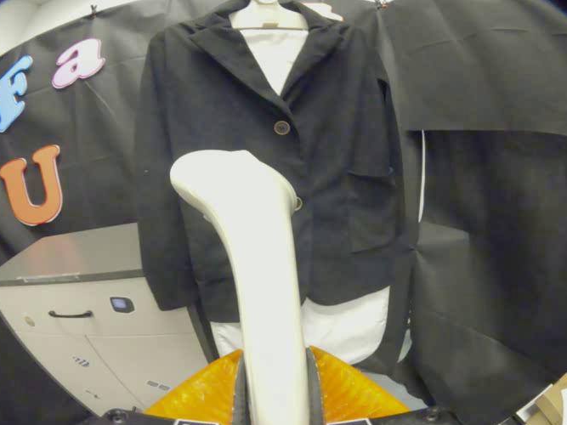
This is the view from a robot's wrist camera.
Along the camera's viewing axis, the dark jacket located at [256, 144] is 0.39 meters out.
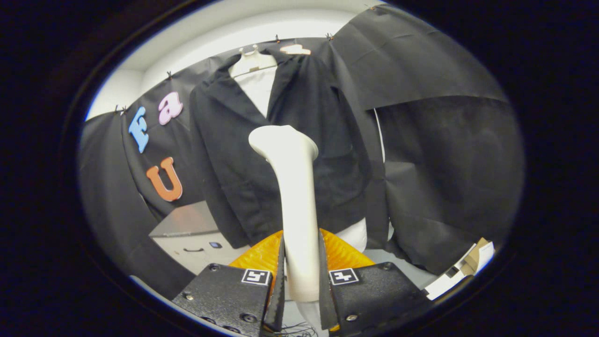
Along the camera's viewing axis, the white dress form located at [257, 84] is 0.31 meters out.
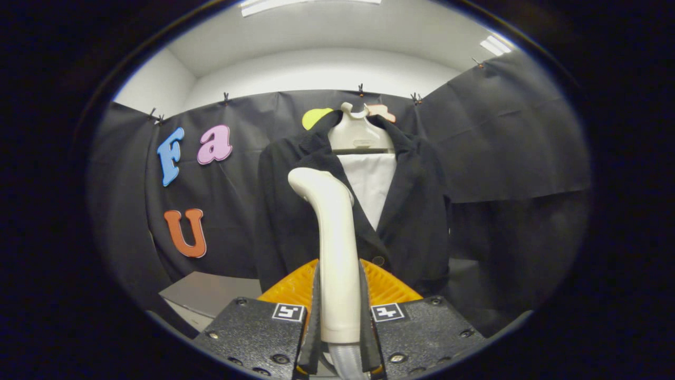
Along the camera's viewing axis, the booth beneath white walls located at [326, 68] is 0.84 meters out.
